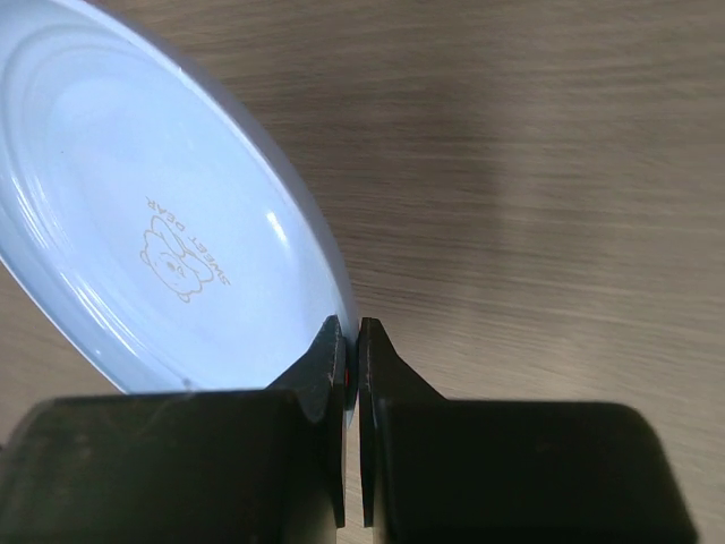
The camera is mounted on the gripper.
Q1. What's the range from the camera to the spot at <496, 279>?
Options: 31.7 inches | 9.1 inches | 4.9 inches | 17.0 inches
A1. 9.1 inches

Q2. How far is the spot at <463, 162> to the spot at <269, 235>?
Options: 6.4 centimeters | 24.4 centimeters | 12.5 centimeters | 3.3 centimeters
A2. 12.5 centimeters

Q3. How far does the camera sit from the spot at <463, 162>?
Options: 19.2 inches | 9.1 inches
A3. 9.1 inches

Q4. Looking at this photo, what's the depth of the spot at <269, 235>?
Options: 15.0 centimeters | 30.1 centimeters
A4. 15.0 centimeters

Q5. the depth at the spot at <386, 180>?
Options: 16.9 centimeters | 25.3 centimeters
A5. 25.3 centimeters

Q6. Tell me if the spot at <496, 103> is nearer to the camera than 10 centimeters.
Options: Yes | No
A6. No

